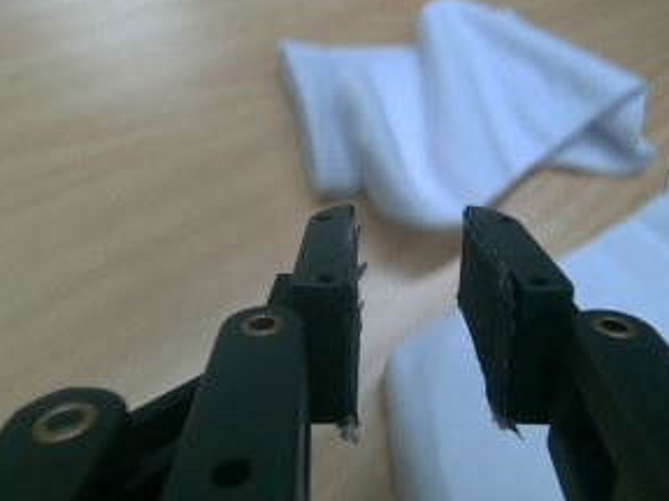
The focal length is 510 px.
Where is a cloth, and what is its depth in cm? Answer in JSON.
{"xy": [435, 117], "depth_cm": 18.9}
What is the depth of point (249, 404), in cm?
6.0
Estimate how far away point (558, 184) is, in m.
0.199
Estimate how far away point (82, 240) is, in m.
0.160
